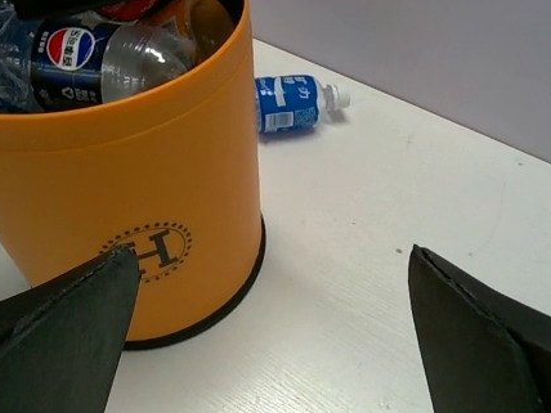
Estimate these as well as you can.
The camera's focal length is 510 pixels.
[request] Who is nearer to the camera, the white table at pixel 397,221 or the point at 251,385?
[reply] the point at 251,385
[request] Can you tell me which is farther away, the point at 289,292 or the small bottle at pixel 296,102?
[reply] the small bottle at pixel 296,102
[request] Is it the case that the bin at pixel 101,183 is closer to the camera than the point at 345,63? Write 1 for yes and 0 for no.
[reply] 1
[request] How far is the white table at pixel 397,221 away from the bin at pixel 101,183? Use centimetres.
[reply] 34.3 centimeters
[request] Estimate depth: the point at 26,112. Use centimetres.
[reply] 29.0 centimeters
